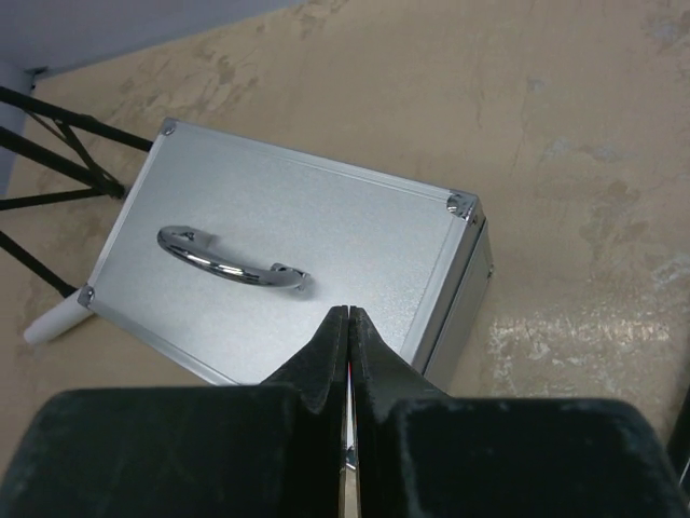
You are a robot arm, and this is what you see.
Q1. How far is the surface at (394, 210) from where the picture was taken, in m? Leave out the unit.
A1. 0.239

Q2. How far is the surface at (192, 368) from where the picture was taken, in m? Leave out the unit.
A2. 0.261

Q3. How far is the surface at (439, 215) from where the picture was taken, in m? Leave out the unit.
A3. 0.229

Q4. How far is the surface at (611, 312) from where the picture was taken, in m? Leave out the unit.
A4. 0.327

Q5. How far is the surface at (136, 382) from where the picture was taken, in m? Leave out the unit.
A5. 0.474

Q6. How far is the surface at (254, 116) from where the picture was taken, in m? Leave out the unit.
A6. 0.509

